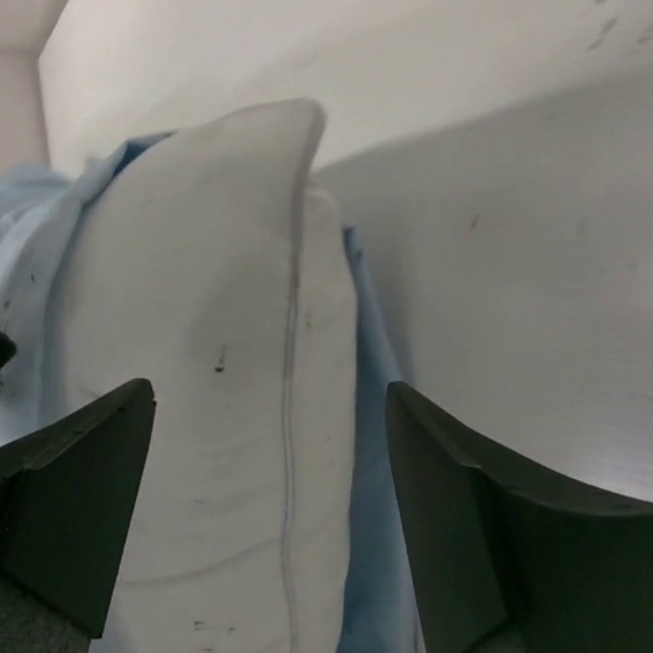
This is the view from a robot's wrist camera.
6 centimeters forward along the gripper axis — would that still leave it short of the pillow at (204, 282)?
A: Yes B: No
-> B
does the blue cloth at (380, 619) fall within 50 centimeters of gripper tips
A: No B: Yes
-> B
What direction, left or right, puts the gripper in line with the pillow at (204, 282)?
A: right B: left
-> B
